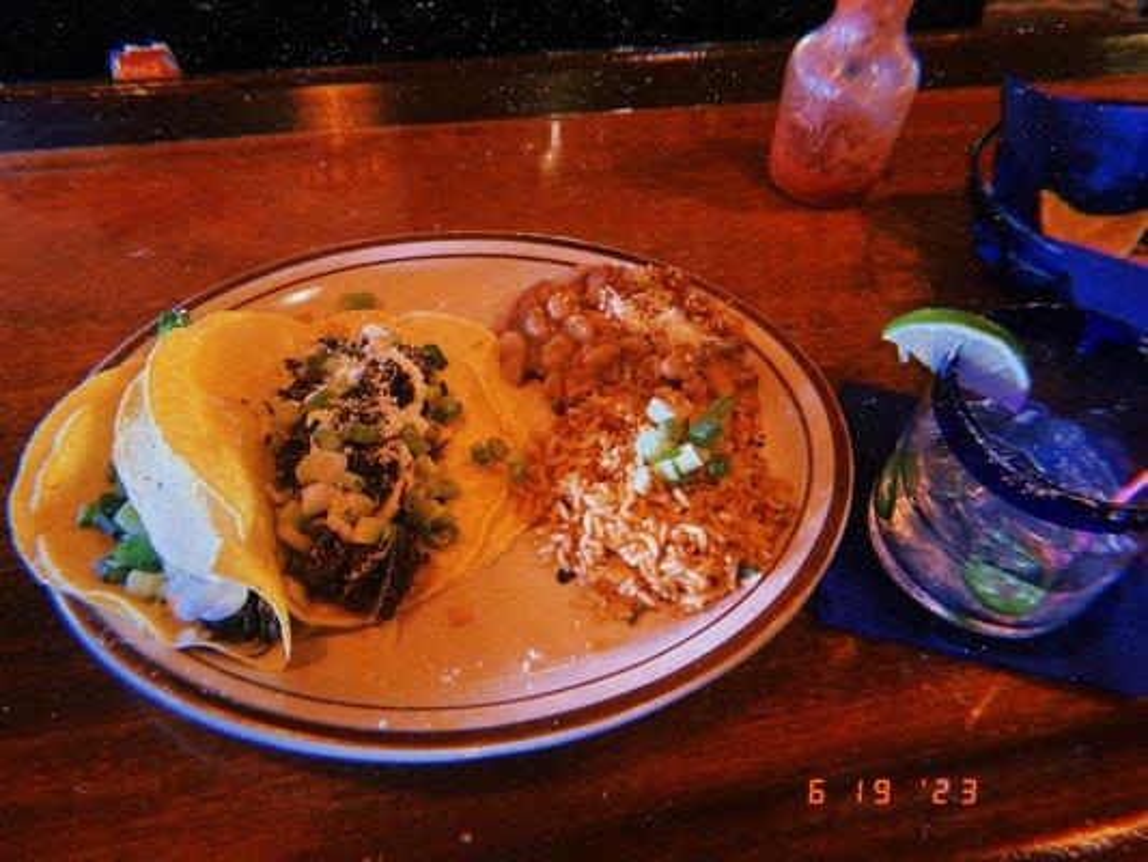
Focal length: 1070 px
Q1. How far into the scene is the taco near (147,518), counting from the camera, in millimetres?
A1. 360 mm

Q2. Give the depth of the lime wedge near (974,348) relative to the camera. Use millimetres.
A2. 353 mm

Q3. Please estimate the real-world length of the lime wedge near (974,348), taking its longest visible dimension. Use millimetres.
A3. 49 mm

Q4. What depth would a depth sensor at the camera report for the white plate near (511,604), in millimetres?
A4. 380 mm

